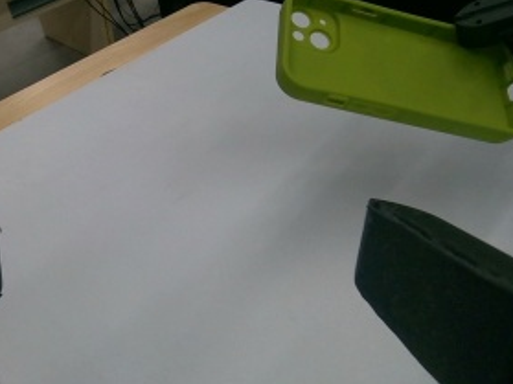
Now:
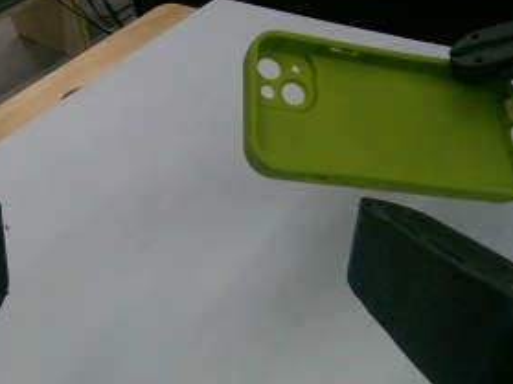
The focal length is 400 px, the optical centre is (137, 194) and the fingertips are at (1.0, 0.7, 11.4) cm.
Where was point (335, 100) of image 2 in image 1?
[355, 47]
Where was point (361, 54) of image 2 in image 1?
[379, 15]
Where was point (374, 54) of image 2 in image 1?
[390, 15]
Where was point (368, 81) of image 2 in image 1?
[384, 37]
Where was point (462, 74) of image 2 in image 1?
[464, 34]
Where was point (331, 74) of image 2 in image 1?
[353, 28]
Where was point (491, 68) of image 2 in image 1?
[490, 29]
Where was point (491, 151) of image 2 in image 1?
[489, 100]
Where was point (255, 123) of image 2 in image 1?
[286, 56]
